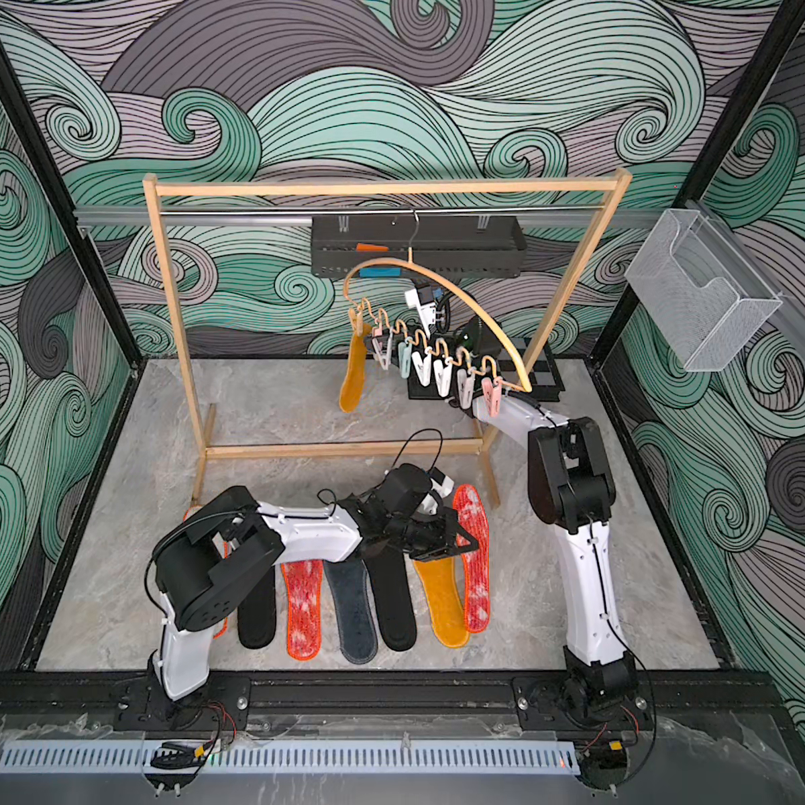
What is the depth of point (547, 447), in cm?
62.2
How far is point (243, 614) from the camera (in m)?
0.831
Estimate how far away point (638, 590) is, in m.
0.866
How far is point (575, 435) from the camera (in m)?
0.665
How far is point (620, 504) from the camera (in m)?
0.976
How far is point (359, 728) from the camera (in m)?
0.735
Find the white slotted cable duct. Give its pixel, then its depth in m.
(539, 753), 0.713 m
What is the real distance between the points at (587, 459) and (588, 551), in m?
0.120
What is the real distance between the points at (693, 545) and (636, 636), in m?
0.254
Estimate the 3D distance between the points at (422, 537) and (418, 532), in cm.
0.9
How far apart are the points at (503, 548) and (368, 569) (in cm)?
26.0
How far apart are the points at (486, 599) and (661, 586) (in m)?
0.334
